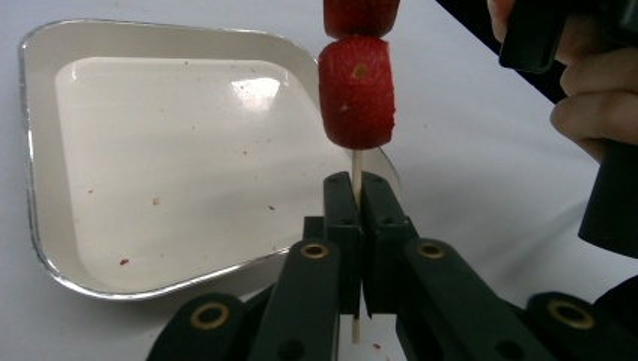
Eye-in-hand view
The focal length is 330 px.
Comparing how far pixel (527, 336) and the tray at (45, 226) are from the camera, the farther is the tray at (45, 226).
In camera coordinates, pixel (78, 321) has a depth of 104 mm.
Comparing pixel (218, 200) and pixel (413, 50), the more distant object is pixel (413, 50).
